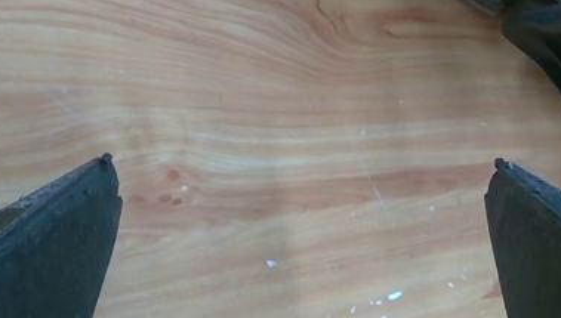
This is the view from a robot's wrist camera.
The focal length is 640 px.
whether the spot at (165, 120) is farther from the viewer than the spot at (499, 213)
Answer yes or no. yes
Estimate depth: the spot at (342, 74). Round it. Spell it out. thirty-four centimetres
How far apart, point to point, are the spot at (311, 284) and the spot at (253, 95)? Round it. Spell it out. nine centimetres
